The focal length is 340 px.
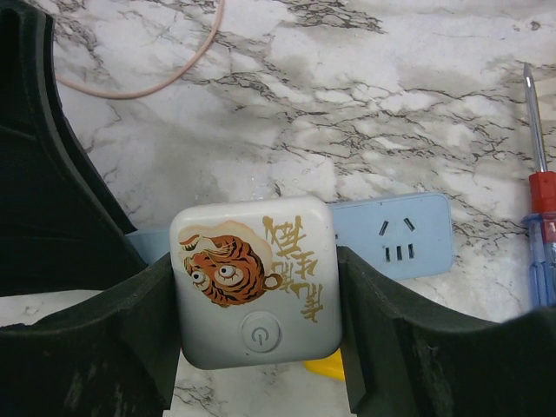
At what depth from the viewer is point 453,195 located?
0.212 m

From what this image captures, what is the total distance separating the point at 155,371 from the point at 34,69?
98mm

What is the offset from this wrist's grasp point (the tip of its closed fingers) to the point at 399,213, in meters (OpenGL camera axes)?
(0.065, 0.018, -0.022)

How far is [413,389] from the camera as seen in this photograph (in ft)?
0.215

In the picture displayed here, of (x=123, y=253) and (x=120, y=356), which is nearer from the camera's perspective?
(x=120, y=356)

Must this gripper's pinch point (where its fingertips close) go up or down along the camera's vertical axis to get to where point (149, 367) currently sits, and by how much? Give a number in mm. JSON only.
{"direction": "down", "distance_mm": 24}

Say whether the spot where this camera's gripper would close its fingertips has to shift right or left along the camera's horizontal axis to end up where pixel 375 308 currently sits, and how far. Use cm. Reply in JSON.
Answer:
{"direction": "right", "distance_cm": 3.1}

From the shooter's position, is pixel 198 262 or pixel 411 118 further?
pixel 411 118

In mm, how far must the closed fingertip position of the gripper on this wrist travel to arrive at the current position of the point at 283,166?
87

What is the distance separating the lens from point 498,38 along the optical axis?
232 mm

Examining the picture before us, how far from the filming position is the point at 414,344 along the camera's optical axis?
0.064m

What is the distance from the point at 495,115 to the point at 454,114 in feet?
0.087

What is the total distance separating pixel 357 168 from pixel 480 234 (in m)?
0.085

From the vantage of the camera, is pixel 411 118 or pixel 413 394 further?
pixel 411 118

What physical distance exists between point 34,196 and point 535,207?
0.250 meters

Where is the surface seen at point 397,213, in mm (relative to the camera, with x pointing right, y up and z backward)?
(59, -1, -171)

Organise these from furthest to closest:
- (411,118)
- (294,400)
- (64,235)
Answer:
(411,118) → (294,400) → (64,235)

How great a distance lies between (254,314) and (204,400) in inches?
4.71

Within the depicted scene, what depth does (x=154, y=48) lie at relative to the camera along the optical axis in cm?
24.3

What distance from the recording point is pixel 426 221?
0.559 feet

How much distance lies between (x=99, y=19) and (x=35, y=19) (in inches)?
7.40

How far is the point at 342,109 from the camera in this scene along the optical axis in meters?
0.227

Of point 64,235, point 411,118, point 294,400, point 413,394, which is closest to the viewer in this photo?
point 413,394

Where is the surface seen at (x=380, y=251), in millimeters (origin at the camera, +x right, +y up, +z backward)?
(50, -20, -171)

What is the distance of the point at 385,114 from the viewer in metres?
0.225

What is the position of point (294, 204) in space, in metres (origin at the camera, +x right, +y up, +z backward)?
(0.005, 0.002, -0.114)

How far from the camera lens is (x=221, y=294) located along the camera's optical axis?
11.2 centimetres
